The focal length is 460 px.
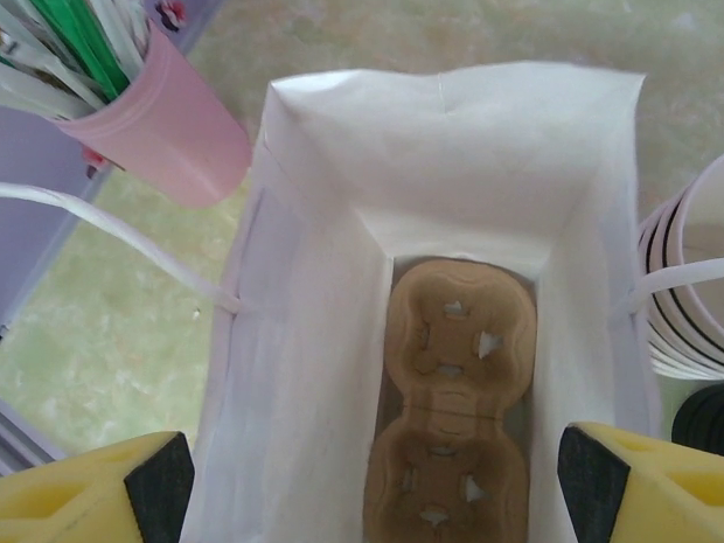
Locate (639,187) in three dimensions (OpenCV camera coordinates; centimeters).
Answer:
(23.8, -7.2, 38.4)

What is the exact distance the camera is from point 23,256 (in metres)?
0.534

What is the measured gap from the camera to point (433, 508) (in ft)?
1.097

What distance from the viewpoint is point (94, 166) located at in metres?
0.557

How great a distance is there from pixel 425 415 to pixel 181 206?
1.046 ft

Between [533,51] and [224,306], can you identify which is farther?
[533,51]

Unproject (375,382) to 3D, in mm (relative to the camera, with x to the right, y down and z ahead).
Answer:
(10, 79, 323)

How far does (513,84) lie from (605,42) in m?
0.360

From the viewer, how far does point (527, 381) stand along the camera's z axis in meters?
0.322

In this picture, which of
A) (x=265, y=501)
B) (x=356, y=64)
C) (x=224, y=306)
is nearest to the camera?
(x=224, y=306)

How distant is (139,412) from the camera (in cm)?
42.2

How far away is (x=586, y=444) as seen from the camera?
82 mm

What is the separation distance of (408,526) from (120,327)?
32.4 cm

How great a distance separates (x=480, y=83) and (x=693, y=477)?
0.383 feet

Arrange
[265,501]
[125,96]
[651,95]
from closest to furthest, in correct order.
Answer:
[265,501], [125,96], [651,95]

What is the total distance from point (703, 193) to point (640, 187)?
0.237 meters

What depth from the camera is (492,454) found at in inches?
12.50

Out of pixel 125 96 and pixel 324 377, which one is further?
pixel 125 96

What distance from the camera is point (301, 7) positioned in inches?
19.64

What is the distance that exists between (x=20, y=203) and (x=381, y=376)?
456 millimetres

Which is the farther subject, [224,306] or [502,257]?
[502,257]

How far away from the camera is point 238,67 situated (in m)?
0.497

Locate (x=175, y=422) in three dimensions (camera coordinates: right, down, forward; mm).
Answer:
(-169, 137, 412)
